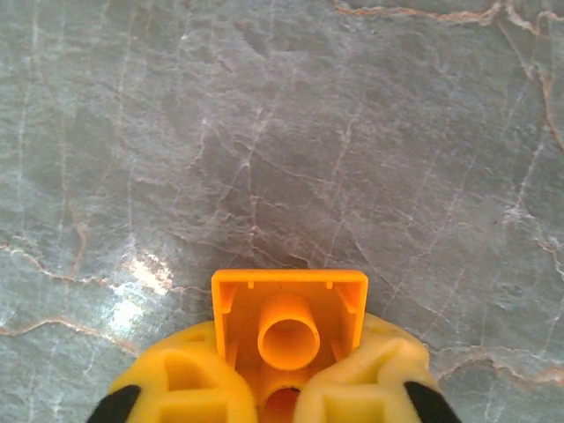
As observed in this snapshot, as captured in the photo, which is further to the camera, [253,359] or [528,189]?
[528,189]

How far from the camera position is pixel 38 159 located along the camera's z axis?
0.285ft

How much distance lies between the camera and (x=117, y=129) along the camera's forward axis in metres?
0.087

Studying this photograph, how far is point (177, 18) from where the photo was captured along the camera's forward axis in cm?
8.4

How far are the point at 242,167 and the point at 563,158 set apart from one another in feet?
0.281

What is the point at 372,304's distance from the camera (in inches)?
3.76

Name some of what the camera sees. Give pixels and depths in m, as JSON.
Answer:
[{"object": "orange lego", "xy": [289, 309], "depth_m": 0.075}]

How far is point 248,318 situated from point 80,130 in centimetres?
6.3

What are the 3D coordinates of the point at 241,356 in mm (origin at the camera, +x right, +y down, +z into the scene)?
(-7, 30, 72)

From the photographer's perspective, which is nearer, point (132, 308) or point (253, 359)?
point (253, 359)

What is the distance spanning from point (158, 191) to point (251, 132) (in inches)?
1.12

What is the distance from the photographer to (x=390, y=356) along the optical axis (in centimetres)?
7.2

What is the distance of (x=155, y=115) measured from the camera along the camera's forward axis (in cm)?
8.7

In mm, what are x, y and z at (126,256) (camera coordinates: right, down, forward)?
(-40, 12, 91)

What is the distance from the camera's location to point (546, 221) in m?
0.094

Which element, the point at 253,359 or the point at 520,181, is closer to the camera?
the point at 253,359

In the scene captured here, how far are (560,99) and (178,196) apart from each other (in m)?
0.103

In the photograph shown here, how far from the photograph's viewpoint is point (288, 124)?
0.289 feet
